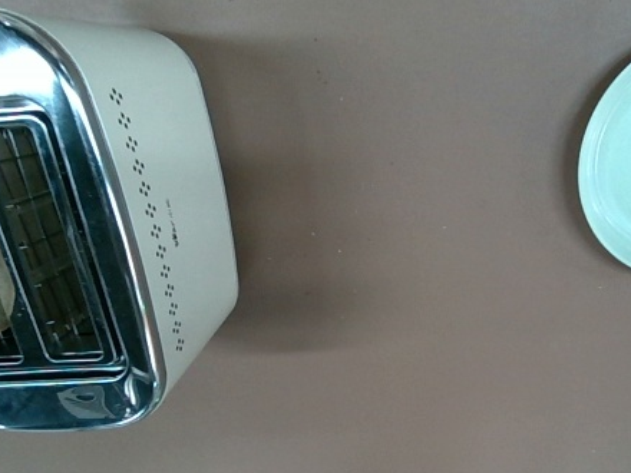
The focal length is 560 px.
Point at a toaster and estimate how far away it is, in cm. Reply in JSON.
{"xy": [70, 123], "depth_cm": 28.6}
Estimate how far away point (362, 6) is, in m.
0.420
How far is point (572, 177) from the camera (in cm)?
46.5
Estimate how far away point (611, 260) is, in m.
0.492
